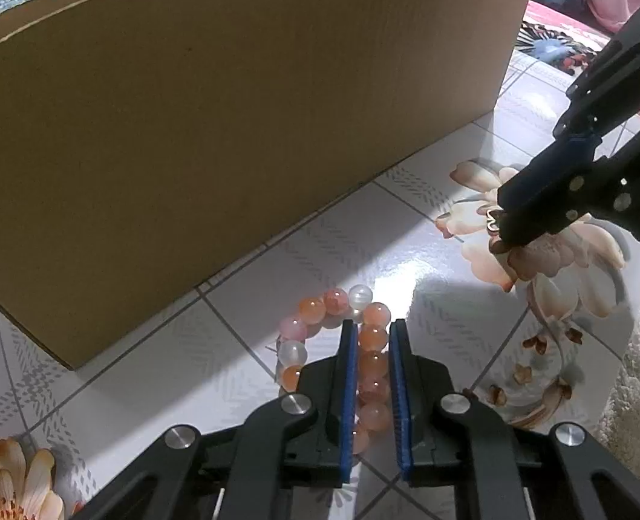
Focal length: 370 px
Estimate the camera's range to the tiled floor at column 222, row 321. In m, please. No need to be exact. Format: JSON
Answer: {"estimate_m": 0.14}
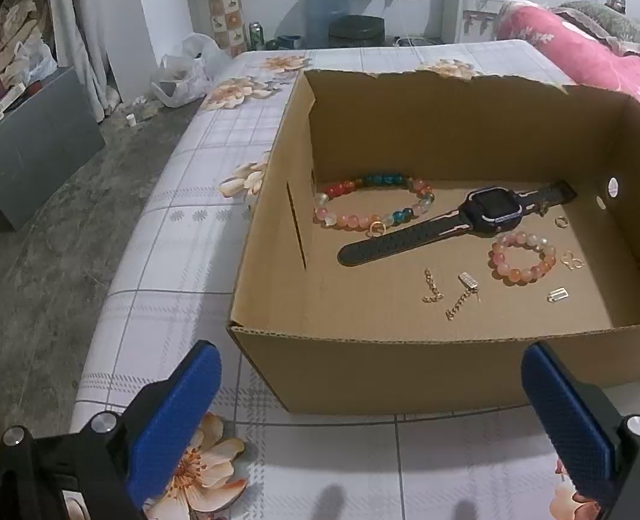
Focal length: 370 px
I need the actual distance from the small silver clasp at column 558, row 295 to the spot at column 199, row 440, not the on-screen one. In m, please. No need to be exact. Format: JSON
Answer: {"estimate_m": 0.27}
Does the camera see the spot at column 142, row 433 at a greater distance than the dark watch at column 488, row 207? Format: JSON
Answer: {"estimate": false}
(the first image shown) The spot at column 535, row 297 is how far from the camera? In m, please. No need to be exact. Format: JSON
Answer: {"estimate_m": 0.14}
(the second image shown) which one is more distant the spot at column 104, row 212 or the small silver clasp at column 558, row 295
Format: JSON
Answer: {"estimate": "spot at column 104, row 212"}
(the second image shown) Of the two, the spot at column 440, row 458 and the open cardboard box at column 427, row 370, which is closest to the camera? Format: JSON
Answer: {"estimate": "open cardboard box at column 427, row 370"}
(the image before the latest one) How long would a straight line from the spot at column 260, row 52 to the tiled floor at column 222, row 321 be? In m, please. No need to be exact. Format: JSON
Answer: {"estimate_m": 0.09}
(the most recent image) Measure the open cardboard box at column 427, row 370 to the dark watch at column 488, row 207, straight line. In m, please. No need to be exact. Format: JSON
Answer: {"estimate_m": 0.19}
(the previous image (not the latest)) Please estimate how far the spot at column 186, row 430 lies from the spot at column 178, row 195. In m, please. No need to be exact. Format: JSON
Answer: {"estimate_m": 0.07}
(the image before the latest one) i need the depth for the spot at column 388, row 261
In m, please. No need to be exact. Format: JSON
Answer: {"estimate_m": 0.15}
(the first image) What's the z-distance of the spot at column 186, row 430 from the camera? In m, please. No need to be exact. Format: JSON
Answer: {"estimate_m": 0.07}
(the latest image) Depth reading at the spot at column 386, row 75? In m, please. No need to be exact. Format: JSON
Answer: {"estimate_m": 0.25}
